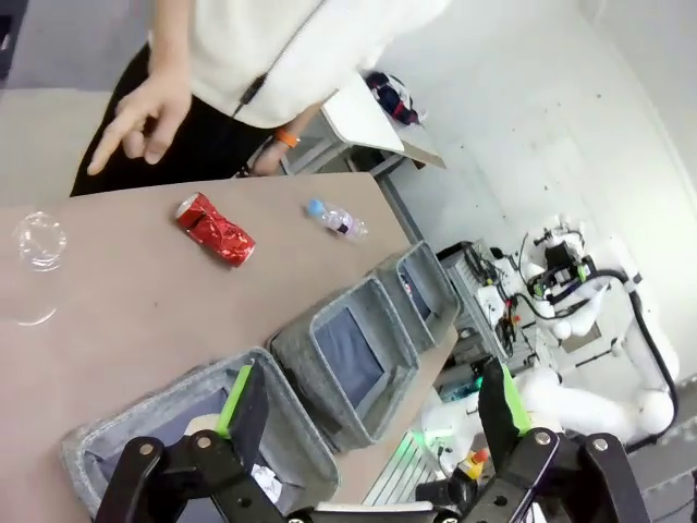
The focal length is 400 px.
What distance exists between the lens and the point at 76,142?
1.364 m

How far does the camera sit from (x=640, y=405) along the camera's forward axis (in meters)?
0.737

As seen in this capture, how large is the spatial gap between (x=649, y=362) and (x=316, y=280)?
0.812 m

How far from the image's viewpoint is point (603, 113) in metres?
2.984

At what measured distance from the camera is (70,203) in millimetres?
409

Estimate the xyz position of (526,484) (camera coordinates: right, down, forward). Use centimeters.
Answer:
(4.1, 5.2, 7.9)

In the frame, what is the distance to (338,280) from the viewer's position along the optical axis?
2.684 ft

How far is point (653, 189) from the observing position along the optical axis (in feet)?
9.370

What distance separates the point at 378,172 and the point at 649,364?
9.714 ft

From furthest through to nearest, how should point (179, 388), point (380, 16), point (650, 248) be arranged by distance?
point (650, 248)
point (380, 16)
point (179, 388)

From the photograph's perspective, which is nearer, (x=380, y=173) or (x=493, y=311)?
(x=493, y=311)

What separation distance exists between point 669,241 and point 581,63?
1.878 m

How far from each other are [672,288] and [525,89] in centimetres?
238.4

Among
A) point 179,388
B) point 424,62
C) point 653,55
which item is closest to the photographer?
point 179,388

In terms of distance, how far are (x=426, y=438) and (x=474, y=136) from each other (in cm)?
327.0

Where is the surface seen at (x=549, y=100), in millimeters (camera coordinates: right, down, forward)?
(1863, -1603, 3210)

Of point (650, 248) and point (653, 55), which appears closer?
point (653, 55)

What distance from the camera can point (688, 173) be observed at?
258.3 cm

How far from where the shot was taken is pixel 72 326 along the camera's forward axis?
1.180 ft

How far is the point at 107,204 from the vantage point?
18.01 inches

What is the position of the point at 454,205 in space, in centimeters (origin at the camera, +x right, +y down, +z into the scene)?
(99.8, -63.1, 379.4)

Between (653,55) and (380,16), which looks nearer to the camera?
(380,16)

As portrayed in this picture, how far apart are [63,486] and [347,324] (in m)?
0.580
